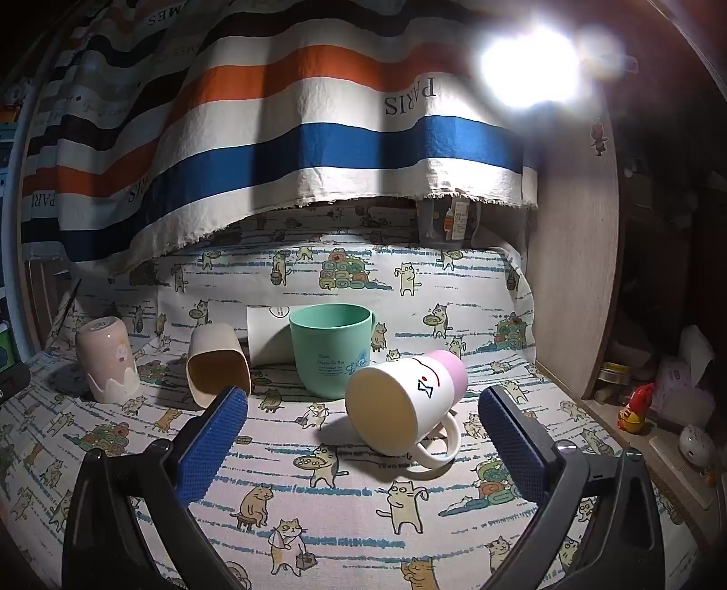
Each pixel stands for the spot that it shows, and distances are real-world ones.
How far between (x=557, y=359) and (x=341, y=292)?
0.34 metres

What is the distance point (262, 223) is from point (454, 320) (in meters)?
0.42

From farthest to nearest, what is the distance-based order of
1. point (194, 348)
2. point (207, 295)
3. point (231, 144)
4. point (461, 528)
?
point (207, 295) > point (231, 144) > point (194, 348) > point (461, 528)

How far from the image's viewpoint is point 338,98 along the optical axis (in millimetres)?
306

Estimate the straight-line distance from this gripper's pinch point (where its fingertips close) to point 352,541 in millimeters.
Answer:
115

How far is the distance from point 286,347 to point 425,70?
43.4 centimetres

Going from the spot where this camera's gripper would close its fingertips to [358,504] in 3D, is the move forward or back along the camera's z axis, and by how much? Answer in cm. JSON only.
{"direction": "forward", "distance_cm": 3.4}

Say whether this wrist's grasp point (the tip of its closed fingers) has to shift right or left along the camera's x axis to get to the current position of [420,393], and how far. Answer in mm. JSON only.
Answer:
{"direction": "right", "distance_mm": 41}

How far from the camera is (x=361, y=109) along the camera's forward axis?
33.8 centimetres

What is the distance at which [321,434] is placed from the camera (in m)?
0.24

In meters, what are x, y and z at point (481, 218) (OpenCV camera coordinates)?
(0.228, -0.169, 0.487)

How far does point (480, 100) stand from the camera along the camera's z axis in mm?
289

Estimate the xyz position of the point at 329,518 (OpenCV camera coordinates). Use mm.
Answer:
(-24, 146, 150)

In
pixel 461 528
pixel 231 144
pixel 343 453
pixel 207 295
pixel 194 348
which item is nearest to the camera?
pixel 461 528

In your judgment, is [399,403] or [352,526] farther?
[399,403]

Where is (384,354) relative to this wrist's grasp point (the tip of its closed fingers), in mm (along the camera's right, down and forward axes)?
(29, 35, 286)

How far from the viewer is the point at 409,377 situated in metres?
0.20

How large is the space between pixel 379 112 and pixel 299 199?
0.673ft

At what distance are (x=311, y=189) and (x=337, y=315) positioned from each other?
165 mm

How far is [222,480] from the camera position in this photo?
16.9 centimetres

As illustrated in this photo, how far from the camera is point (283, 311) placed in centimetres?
35.5

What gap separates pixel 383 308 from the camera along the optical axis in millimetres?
424

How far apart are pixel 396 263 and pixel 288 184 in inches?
7.70

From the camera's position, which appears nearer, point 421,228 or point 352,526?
point 352,526

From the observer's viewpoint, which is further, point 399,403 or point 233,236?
point 233,236

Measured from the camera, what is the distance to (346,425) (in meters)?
0.25

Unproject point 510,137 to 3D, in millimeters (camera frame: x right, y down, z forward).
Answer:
(214, -246, 311)
